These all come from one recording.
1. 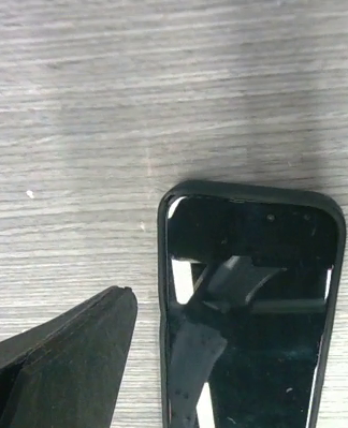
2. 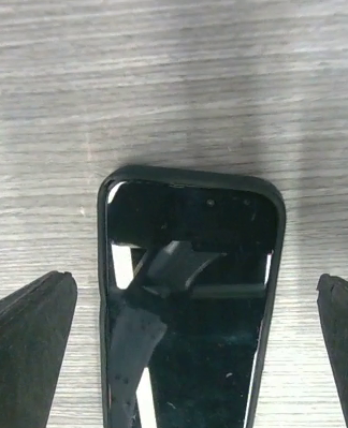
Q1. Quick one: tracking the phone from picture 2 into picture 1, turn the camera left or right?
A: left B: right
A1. B

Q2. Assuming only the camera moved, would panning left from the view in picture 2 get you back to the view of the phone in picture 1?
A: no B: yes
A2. B

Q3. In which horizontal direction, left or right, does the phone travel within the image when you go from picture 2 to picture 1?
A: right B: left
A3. A

